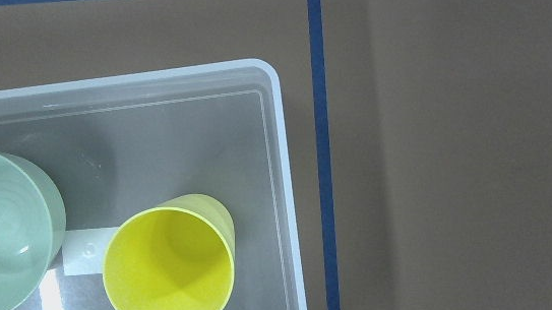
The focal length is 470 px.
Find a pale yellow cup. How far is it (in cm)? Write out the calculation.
Pixel: (169, 257)
Endpoints: (104, 265), (233, 265)
Apparent size = 233 - 104 = 129 px
Physical size ≈ 8.5 cm
Depth = focal length * physical size / apparent size = 470 * 8.5 / 129 = 31.0 cm
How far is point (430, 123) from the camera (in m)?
0.355
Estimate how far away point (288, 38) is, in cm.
35.2
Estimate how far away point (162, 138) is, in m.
0.354
